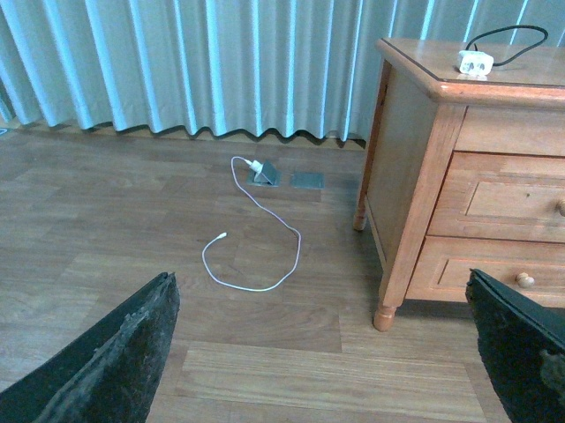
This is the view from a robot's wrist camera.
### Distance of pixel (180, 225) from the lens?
About 104.6 cm

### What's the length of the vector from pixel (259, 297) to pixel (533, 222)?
About 55.4 cm

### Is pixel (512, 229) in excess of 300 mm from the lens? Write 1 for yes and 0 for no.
1

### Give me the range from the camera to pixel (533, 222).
About 55.0 cm

